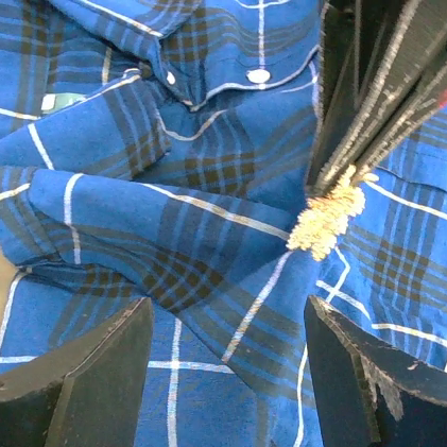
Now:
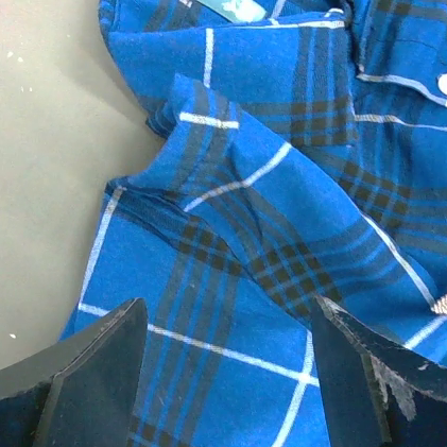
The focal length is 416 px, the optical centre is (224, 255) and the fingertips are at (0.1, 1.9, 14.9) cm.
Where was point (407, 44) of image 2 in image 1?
[211, 68]
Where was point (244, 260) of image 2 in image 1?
[138, 281]
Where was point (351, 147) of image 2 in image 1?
[185, 149]
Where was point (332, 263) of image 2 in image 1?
[189, 250]
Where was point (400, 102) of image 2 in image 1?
[226, 103]
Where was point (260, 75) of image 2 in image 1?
[88, 139]
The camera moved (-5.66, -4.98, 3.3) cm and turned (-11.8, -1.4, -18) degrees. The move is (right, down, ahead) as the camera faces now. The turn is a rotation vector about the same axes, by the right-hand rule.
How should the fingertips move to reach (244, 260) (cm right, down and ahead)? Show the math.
Match in image 1: (138, 281)
Lens distortion: small
Without the rotation = (138, 281) rotated by (11.8, 1.4, 18) degrees = (157, 170)
Shift in y = 170 - 260 = -90 px
Pixels from centre = 170 - 255 = -85 px
Depth = (focal length · move down - pixels from centre · move ahead) / shift = (416 · (-4.98) - (-85) · 3.3) / (-90) = (-2071.68 - (-280.5)) / (-90) = -1791.18 / (-90) = 19.9 cm
Right of the camera = (x - centre x) · depth / focal length = (244 - 224) · 19.9 / 416 = 1.0 cm
Down from the camera = (y - centre y) · depth / focal length = (260 - 255) · 19.9 / 416 = 0.2 cm
From the fingertips = (right, down, depth) - fingertips = (1.0, 0.2, 19.9) - (0.1, 1.9, 14.9) = (0.9, -1.7, 5.0) cm
Between the fingers? no
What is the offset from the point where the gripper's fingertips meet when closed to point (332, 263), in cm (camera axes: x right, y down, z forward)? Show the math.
Match in image 1: (189, 250)
Lens distortion: small
Without the rotation = (189, 250) rotated by (11.8, 1.4, 18) degrees = (215, 155)
Shift in x = 215 - 332 = -117 px
Pixels from centre = 215 - 224 = -9 px
Depth = (focal length · move right - pixels from centre · move ahead) / shift = (416 · (-5.66) - (-9) · 3.3) / (-117) = (-2354.56 - (-29.7)) / (-117) = -2324.86 / (-117) = 19.9 cm
Right of the camera = (x - centre x) · depth / focal length = (332 - 224) · 19.9 / 416 = 5.2 cm
Down from the camera = (y - centre y) · depth / focal length = (263 - 255) · 19.9 / 416 = 0.4 cm
From the fingertips = (right, down, depth) - fingertips = (5.2, 0.4, 19.9) - (0.1, 1.9, 14.9) = (5.1, -1.5, 5.0) cm
Between the fingers? no
